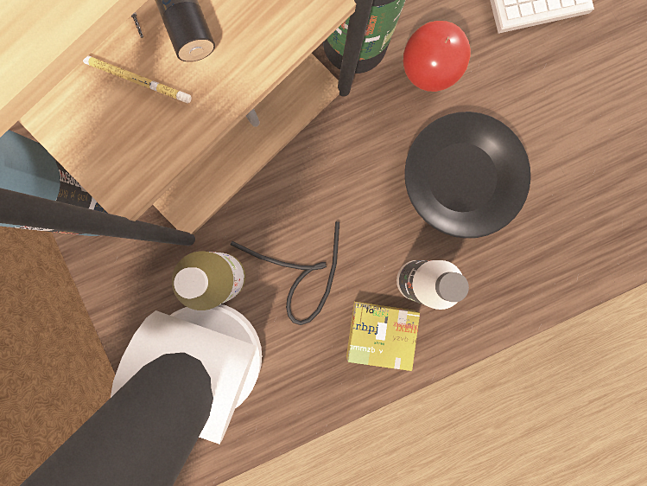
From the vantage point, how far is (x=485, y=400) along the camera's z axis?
1316 mm

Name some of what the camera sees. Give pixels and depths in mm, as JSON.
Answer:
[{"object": "plate", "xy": [467, 175], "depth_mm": 585}, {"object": "battery", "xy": [185, 23], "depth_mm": 341}, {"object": "box", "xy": [383, 336], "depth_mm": 549}]

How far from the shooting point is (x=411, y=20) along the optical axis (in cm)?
59.5

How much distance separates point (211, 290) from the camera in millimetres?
441

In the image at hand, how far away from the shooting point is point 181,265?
450mm

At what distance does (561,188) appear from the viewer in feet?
1.948

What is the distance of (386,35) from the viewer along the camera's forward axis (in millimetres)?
510

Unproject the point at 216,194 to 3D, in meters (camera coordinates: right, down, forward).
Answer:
(-0.140, -0.063, 0.564)

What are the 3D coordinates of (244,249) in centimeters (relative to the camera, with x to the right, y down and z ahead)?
(-10.4, 0.9, 56.8)

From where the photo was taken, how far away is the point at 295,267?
0.570 m

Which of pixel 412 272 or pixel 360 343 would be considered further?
pixel 360 343

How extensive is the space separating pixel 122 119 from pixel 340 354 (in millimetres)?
380

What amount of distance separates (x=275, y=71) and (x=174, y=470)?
0.330 meters

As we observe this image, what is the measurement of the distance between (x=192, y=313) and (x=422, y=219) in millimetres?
324

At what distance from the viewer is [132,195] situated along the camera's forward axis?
1.204 ft

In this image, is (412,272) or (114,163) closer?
(114,163)

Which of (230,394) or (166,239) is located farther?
(166,239)

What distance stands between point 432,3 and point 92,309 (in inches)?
24.12
